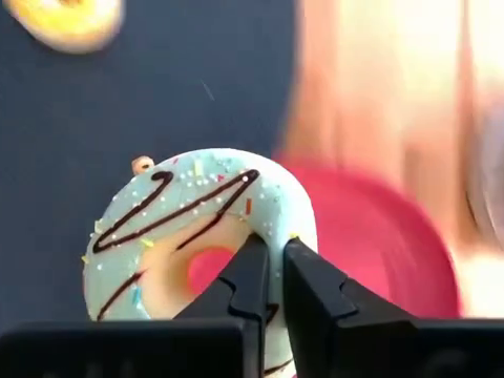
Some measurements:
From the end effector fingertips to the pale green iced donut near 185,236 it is 2.8 cm.
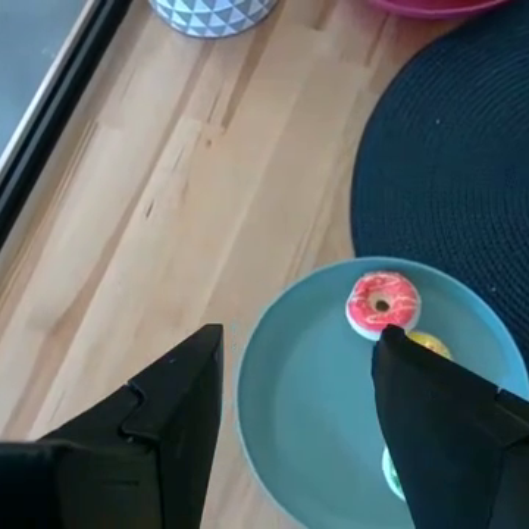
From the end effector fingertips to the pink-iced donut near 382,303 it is 22.6 cm.
